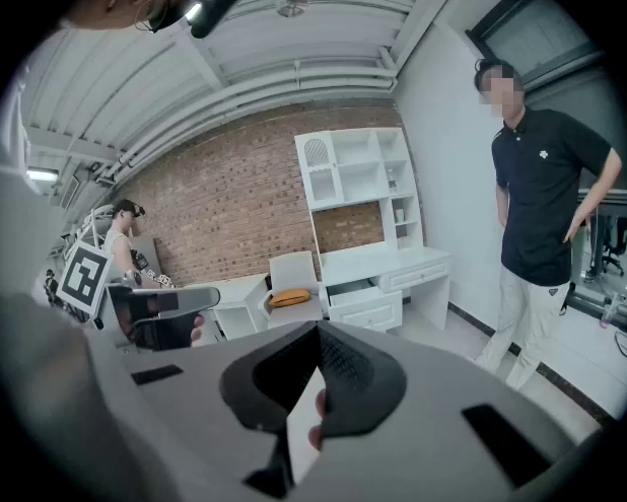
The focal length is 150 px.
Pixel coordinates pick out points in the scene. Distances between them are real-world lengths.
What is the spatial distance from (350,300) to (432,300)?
941mm

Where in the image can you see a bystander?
[542,191]

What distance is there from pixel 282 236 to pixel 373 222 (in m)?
0.961

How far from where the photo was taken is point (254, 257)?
5.193 ft

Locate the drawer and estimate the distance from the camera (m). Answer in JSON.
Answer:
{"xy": [355, 294], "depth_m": 1.011}

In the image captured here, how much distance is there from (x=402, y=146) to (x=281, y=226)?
1407mm

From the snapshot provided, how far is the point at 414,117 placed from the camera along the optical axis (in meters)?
1.102

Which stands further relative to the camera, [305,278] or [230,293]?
[305,278]

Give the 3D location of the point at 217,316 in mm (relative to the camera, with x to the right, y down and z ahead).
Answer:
(-788, 543, 1101)

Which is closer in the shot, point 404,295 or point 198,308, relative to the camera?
point 198,308

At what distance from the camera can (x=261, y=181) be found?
1.452 m

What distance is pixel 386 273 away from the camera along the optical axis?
0.942 m

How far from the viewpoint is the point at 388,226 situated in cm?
134.4

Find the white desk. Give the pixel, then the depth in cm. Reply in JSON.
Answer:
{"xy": [387, 265], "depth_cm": 103.6}

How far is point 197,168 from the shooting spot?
1402 mm

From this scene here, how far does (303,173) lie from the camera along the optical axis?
1149mm

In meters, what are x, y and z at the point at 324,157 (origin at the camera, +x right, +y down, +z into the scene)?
(0.083, -0.765, 1.138)

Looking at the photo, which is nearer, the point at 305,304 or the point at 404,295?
the point at 305,304

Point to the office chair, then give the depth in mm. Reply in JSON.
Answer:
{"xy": [292, 272], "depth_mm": 1515}

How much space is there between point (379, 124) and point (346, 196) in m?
0.999

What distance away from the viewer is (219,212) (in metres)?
1.496
